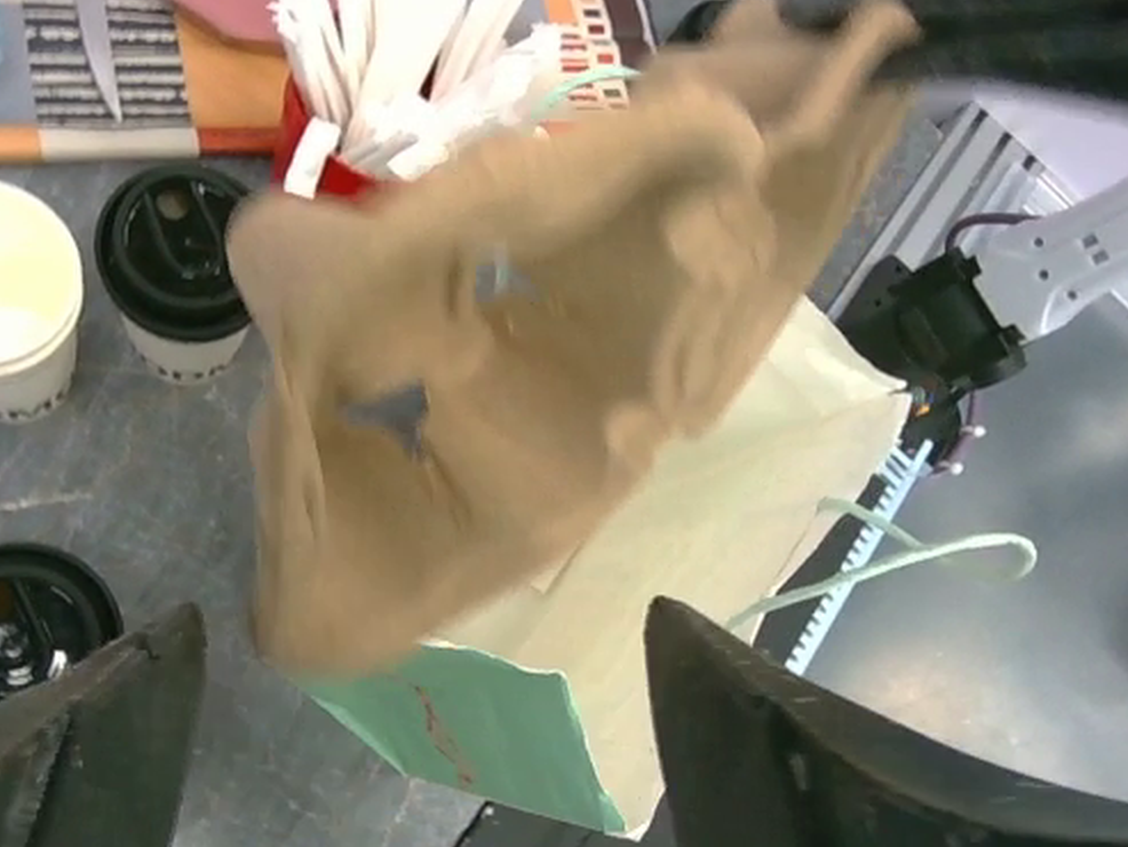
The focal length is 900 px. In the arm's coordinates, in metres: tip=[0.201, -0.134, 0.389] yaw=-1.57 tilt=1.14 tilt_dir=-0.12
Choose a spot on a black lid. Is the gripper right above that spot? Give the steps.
Black lid: at (12, 616)
Going straight down, the gripper lands at: (393, 635)
Gap right in the picture ~ -0.115 m
Gap up in the picture ~ 0.030 m
Picture right, in the arm's axes = (cos(yaw), sin(yaw)) = (cos(-1.57), sin(-1.57)) = (0.001, -1.000)
Picture up, in the arm's axes = (-sin(yaw), cos(yaw)) = (1.000, 0.001)
Move = gap right * picture right + gap up * picture up = -0.115 * (0.001, -1.000) + 0.030 * (1.000, 0.001) = (0.030, 0.115) m
Target = tip + move = (0.201, -0.134) + (0.030, 0.115) = (0.231, -0.019) m
Distance to move = sqrt(0.030**2 + 0.115**2) = 0.119 m
Lined up (within 0.02 m)? 0.119 >= 0.02, so no
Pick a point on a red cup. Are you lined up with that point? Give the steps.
Red cup: at (342, 181)
Going straight down, the gripper lands at: (393, 635)
Gap right in the picture ~ 0.016 m, after correcting for the viewing angle (in raw pixels, the point is left of the landing spot)
Gap up in the picture ~ 0.243 m
Picture right, in the arm's axes = (cos(yaw), sin(yaw)) = (cos(-1.57), sin(-1.57)) = (0.001, -1.000)
Picture up, in the arm's axes = (-sin(yaw), cos(yaw)) = (1.000, 0.001)
Move = gap right * picture right + gap up * picture up = 0.016 * (0.001, -1.000) + 0.243 * (1.000, 0.001) = (0.243, -0.016) m
Target = tip + move = (0.201, -0.134) + (0.243, -0.016) = (0.444, -0.150) m
Distance to move = sqrt(0.243**2 + (-0.016)**2) = 0.244 m
Lined up (within 0.02 m)? 0.244 >= 0.02, so no
